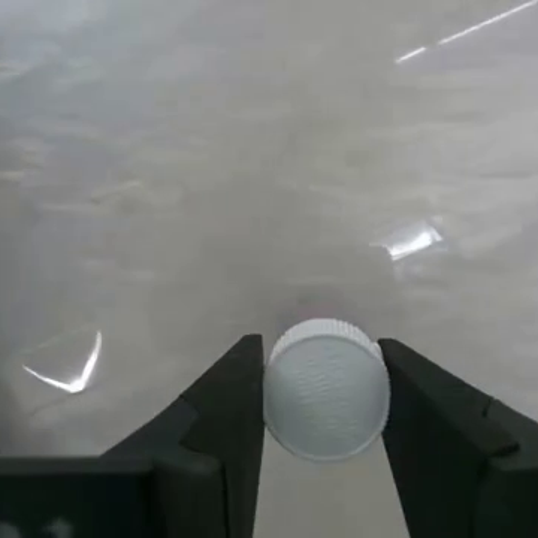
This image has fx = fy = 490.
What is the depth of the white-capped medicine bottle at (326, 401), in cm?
10.7
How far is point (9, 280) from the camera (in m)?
0.176
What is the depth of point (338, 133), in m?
0.168
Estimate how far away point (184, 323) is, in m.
0.178
